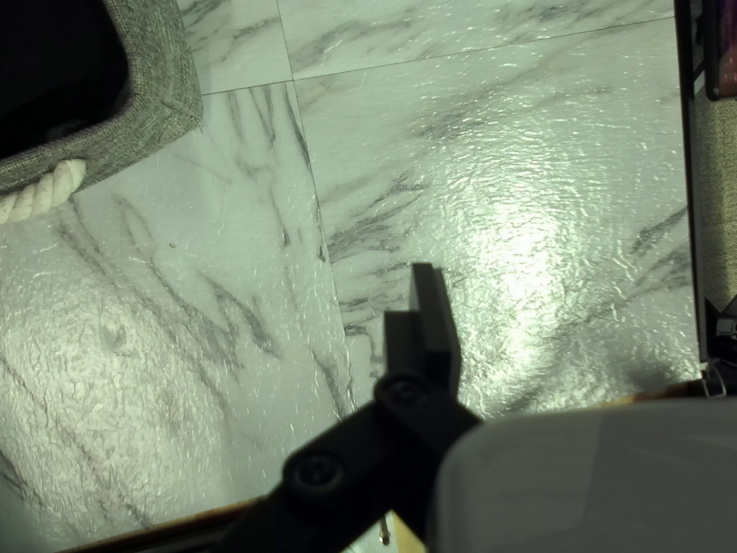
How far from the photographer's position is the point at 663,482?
0.07 meters

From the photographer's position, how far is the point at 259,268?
41.6 cm

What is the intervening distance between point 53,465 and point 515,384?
370 mm

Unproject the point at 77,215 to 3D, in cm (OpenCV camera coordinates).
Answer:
(-20.4, -4.3, 38.5)

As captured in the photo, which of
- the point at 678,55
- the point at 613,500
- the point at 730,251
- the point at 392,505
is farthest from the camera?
the point at 730,251

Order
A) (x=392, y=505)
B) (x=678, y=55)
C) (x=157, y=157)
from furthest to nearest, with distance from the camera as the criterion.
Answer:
(x=678, y=55) > (x=157, y=157) > (x=392, y=505)

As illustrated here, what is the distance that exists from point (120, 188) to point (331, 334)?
0.19 m

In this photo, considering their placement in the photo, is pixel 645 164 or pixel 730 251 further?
pixel 730 251

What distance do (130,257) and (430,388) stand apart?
349mm

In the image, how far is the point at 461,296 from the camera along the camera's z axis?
0.45 m

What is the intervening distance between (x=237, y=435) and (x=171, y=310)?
0.11m

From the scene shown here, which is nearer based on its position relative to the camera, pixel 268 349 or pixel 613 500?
pixel 613 500

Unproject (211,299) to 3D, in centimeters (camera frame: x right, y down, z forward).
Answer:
(-11.8, 1.7, 41.2)

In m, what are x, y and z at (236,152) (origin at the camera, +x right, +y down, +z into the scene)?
(-0.096, -0.090, 0.400)

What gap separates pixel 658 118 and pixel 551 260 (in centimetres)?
14.6

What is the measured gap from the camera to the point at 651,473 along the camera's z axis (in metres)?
0.07

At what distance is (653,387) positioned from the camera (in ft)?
1.64

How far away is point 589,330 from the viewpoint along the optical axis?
0.48 metres

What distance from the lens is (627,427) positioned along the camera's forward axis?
7.4 centimetres

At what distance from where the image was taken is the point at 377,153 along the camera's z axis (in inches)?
16.57

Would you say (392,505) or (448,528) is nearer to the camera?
(448,528)

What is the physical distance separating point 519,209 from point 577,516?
0.41 meters

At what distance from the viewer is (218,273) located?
0.41 meters
